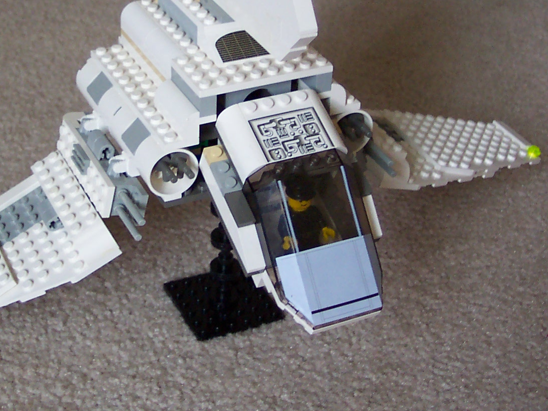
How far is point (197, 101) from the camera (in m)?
0.492
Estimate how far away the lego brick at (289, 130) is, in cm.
48.4
